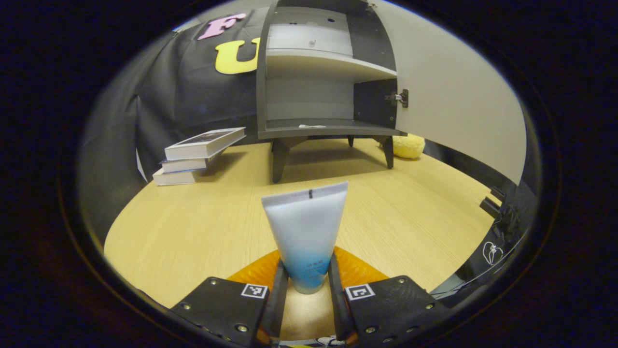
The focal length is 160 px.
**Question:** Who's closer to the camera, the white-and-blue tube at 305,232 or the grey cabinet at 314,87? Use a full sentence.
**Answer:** Checking the white-and-blue tube at 305,232 against the grey cabinet at 314,87, the one with less depth is the white-and-blue tube.

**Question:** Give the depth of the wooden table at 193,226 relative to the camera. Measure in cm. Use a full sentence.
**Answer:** The wooden table at 193,226 sits 20.7 cm from the camera.

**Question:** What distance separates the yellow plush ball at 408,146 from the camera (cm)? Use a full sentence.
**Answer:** The yellow plush ball at 408,146 sits 45.5 cm from the camera.

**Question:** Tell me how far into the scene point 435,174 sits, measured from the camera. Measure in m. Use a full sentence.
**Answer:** Point 435,174 lies at roughly 0.386 m from the camera.

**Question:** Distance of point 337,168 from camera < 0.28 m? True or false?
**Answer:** False.

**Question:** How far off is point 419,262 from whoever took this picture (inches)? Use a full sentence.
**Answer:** The depth of point 419,262 is 5.3 in.

